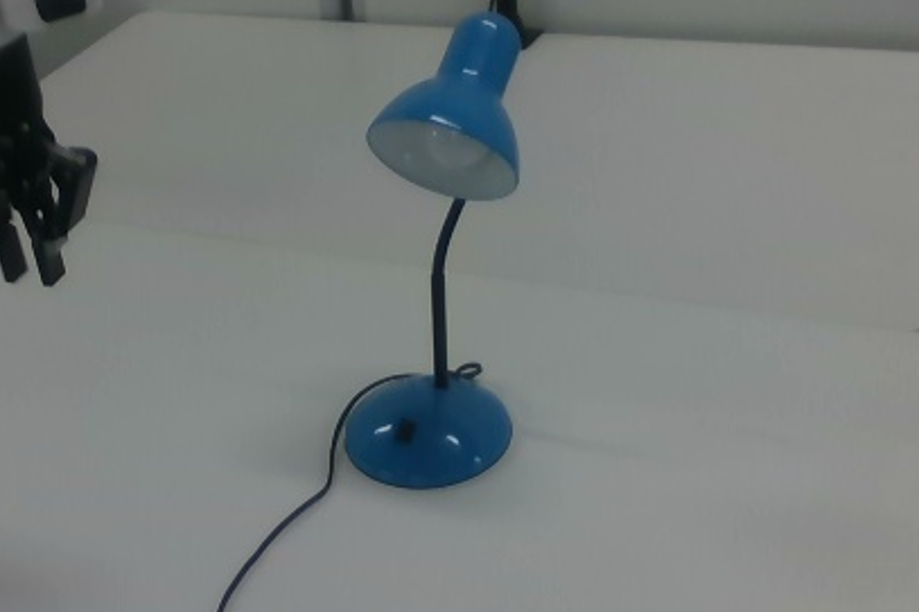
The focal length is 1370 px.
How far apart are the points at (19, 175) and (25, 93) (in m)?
0.06
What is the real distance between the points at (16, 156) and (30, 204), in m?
0.03
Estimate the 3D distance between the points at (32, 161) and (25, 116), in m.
0.03
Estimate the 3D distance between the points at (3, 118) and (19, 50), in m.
0.04
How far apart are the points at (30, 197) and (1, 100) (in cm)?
8.2
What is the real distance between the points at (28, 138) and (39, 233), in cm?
7.1
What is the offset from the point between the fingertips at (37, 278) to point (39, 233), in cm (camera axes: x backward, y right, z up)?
4.2, 1.0, 2.9
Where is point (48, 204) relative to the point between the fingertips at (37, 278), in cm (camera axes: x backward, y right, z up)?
3.3, 1.4, 5.0
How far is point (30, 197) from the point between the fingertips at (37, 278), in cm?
7.1
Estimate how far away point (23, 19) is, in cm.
84.9
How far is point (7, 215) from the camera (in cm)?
95.8
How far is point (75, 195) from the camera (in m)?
0.91
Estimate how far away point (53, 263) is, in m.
0.95
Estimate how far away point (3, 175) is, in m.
0.90
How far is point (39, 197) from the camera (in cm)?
92.6
